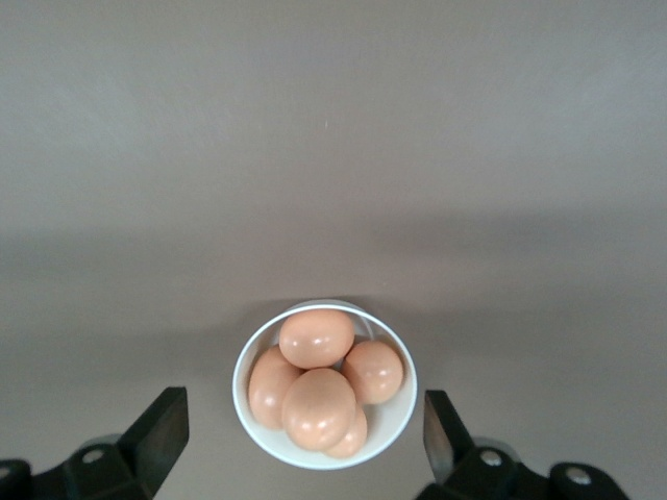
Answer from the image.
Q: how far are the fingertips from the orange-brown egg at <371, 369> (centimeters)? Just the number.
11.7
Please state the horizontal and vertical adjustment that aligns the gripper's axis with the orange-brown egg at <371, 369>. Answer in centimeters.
3.6 right and 3.3 down
